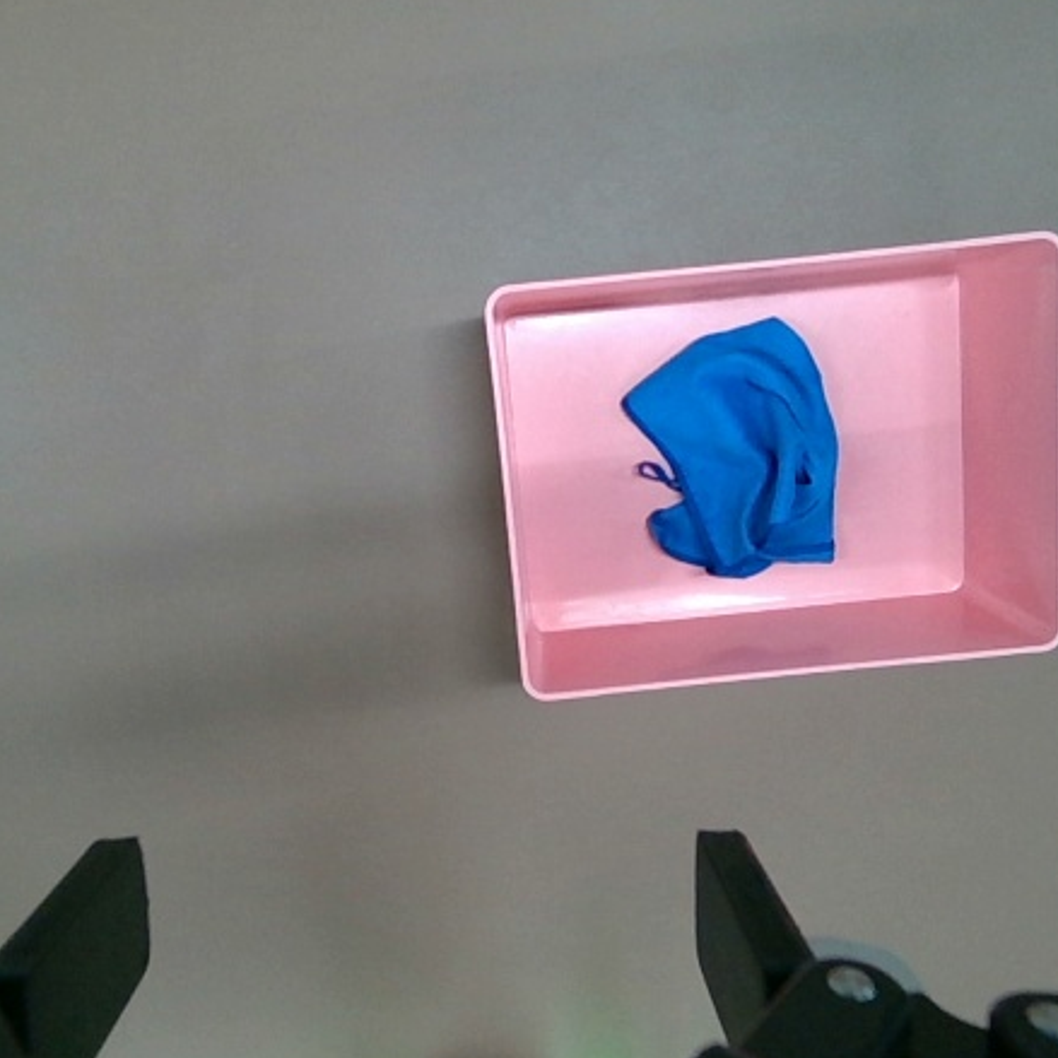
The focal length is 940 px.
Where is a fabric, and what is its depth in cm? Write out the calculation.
Pixel: (736, 413)
Opposite edges: (711, 336), (761, 569)
Size in pixels = sqrt((761 - 711)^2 + (569 - 336)^2) = 238 px
Actual size ≈ 15.7 cm
Distance from the camera = focal length * actual size / size in pixels = 940 * 15.7 / 238 = 62.0 cm
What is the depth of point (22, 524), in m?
0.638
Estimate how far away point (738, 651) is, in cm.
59.1
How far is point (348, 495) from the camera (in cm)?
63.0
